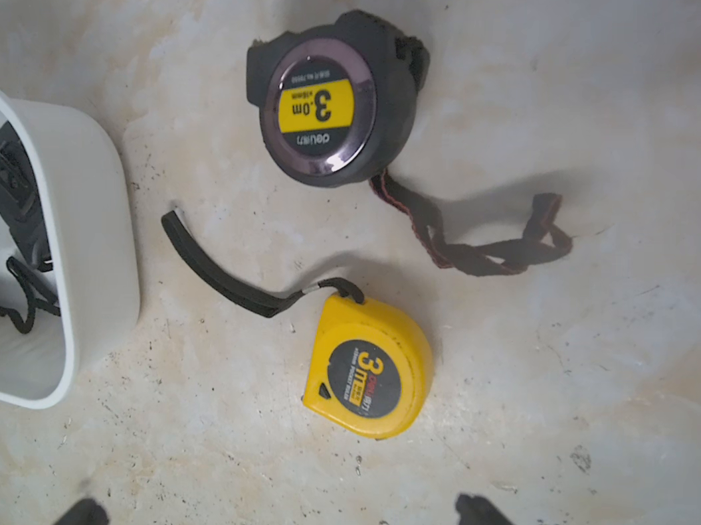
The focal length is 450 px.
Query: How far apart sideways are the gripper tips and the round black tape measure near (335, 79), and in what direction? Answer in a sentence.
Result: The horizontal offset in the image from the tool tip to the round black tape measure near (335, 79) is 17 mm to the right.
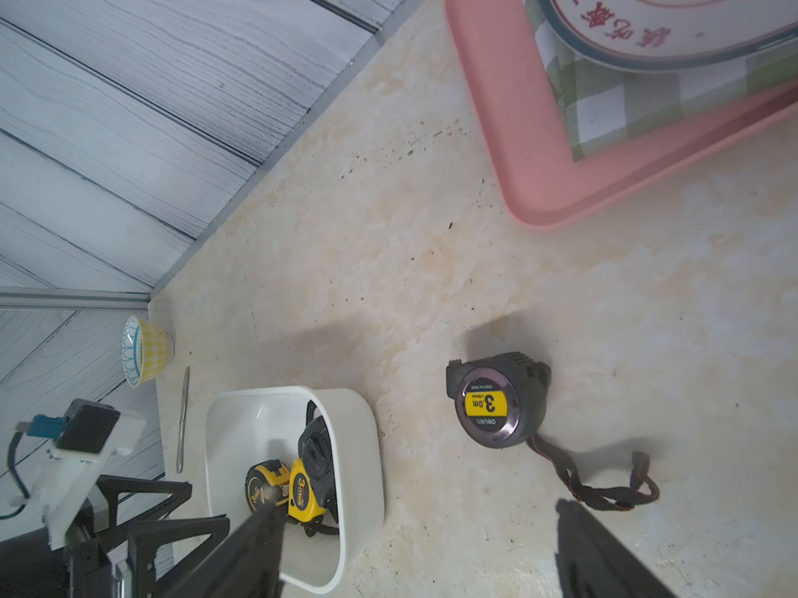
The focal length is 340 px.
Query: How far apart sideways are the gripper tips and the pink tray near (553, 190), and in what direction? Answer in a sentence.
Result: The horizontal offset in the image from the tool tip to the pink tray is 89 mm to the right.
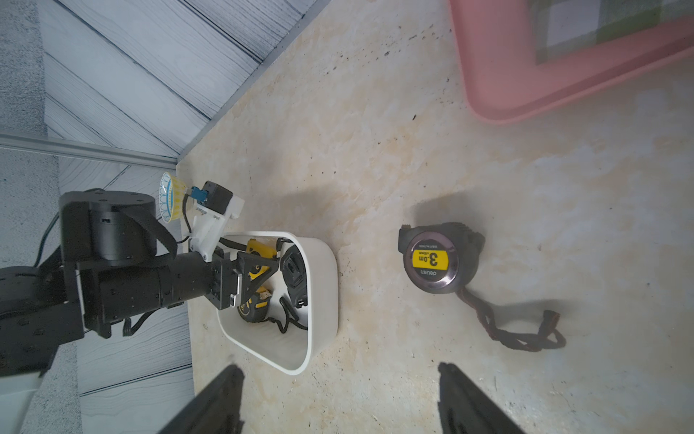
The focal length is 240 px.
Query: How far apart sideways are the gripper tips and the yellow label near (432, 259), and in what direction? Answer in a sentence.
Result: The horizontal offset in the image from the tool tip to the yellow label near (432, 259) is 77 mm to the right.
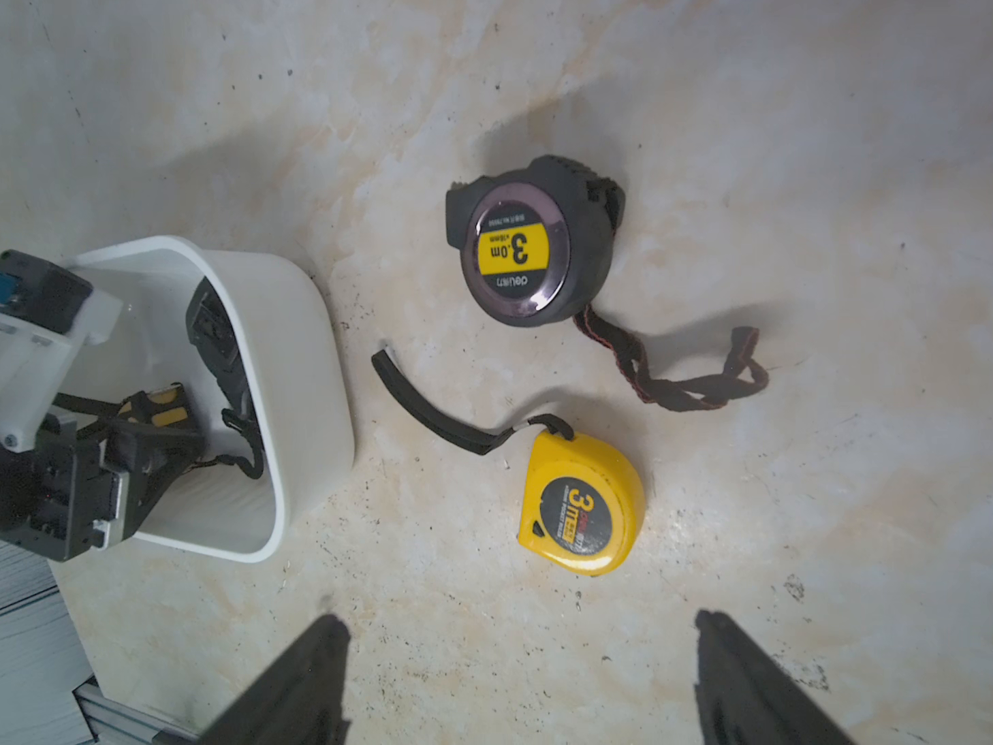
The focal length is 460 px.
Query: How far apart sideways are the gripper tips and the round dark tape measure near (531, 221), and in what direction? Answer in a sentence.
Result: The horizontal offset in the image from the tool tip to the round dark tape measure near (531, 221) is 1 mm to the right.
